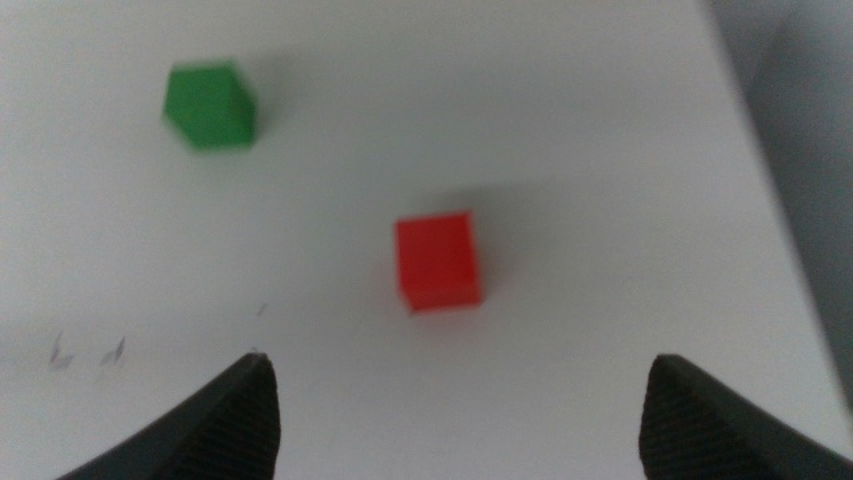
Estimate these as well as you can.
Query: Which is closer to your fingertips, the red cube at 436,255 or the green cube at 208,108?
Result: red cube
